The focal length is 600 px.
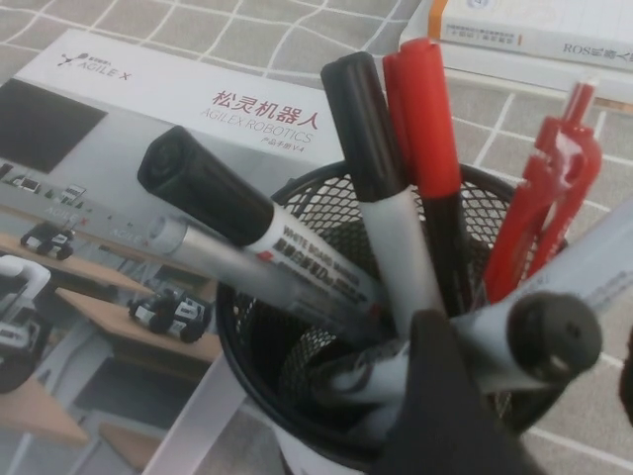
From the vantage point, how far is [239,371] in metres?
0.140

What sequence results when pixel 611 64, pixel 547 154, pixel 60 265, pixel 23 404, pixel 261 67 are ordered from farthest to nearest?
pixel 261 67
pixel 611 64
pixel 60 265
pixel 23 404
pixel 547 154

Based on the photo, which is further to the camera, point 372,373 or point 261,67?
point 261,67

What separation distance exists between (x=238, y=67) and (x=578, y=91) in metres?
0.265

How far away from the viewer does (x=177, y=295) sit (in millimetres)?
248

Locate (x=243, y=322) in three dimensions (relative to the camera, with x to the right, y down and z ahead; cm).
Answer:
(-1.8, 2.1, 16.2)

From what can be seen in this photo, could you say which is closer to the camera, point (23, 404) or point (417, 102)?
point (417, 102)

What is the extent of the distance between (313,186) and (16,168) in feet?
0.648

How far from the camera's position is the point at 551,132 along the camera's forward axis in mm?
141

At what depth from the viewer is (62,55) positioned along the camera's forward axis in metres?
0.361

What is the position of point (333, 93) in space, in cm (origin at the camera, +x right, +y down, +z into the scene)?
(0.6, -3.9, 15.5)

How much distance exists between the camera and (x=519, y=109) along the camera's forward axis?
326mm

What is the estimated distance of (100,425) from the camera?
217 millimetres

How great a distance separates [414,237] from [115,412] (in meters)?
0.130

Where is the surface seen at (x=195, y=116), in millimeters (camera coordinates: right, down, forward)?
(-60, -68, 318)

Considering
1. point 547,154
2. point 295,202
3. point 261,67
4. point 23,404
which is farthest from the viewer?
point 261,67

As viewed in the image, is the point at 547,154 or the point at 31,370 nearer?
the point at 547,154

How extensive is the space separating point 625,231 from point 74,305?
210 millimetres

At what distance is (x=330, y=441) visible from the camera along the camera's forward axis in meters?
0.133

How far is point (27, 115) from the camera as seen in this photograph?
0.328 meters

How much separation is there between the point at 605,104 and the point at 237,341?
26.4 cm

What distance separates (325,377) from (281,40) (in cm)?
27.4

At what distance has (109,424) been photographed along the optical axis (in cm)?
21.7
